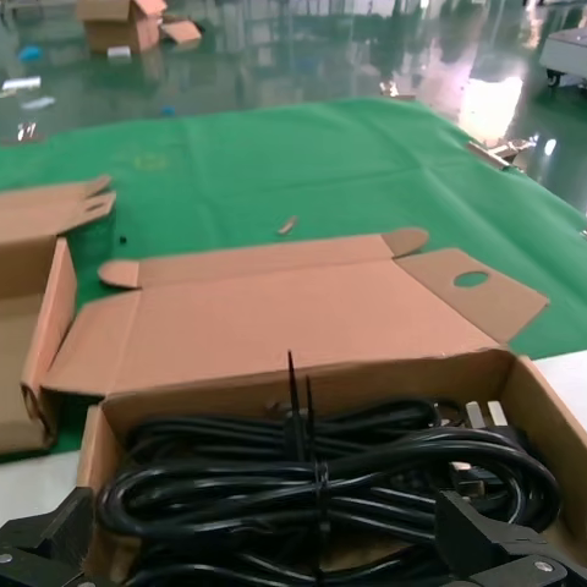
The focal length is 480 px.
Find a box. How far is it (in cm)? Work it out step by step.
Pixel: (378, 321)
Edges: (71, 328), (568, 412)
Size in pixels = √((568 - 71)² + (412 - 328)²) = 504 px
Real size ≈ 31.9 cm
Depth = focal length × real size / size in pixels = 480 × 31.9 / 504 = 30.4 cm
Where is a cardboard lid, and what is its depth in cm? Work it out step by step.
Pixel: (207, 317)
Edges: (67, 336), (509, 278)
Size in pixels = √((509 - 67)² + (336 - 278)²) = 446 px
Real size ≈ 32.1 cm
Depth = focal length × real size / size in pixels = 480 × 32.1 / 446 = 34.5 cm
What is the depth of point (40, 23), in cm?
501.5
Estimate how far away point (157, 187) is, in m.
0.59
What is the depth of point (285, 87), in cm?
329.4
